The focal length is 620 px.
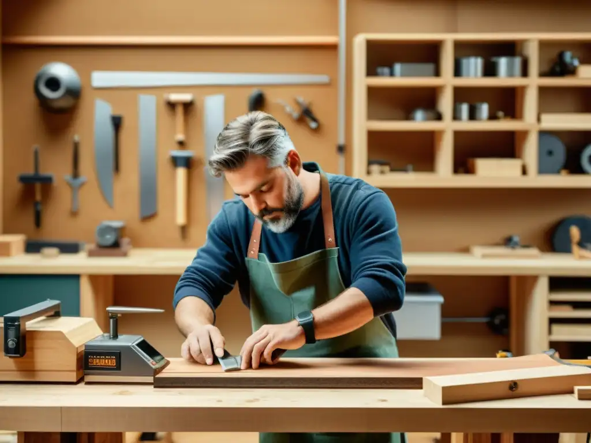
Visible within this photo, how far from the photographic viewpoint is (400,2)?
394cm

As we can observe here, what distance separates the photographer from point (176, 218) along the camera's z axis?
3980mm

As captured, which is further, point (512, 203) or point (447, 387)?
point (512, 203)

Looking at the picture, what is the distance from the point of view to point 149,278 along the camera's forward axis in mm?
4090

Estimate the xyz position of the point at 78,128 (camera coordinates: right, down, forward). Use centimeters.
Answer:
(-141, -60, 403)

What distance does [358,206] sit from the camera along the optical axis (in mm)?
1919

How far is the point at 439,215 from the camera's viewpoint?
4.05 meters

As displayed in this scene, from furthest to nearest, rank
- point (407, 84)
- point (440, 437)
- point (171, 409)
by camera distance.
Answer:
point (407, 84) > point (440, 437) > point (171, 409)

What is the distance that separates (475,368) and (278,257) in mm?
702

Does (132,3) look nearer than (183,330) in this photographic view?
No

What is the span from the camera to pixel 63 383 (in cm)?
158

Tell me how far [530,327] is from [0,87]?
3.59 m

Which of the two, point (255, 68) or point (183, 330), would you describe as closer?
point (183, 330)

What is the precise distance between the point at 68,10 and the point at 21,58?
1.42ft

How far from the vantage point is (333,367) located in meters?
1.66

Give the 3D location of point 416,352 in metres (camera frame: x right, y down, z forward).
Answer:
(0.79, 0.85, 4.04)

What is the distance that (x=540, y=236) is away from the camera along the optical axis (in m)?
4.04

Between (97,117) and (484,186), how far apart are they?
247 centimetres

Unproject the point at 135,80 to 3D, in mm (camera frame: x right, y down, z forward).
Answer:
(-1030, -907, 3994)

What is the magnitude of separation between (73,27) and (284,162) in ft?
9.14

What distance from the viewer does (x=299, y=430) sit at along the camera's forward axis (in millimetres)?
1391

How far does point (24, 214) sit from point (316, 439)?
9.84 feet

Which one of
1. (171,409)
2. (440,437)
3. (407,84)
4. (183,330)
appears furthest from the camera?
(407,84)
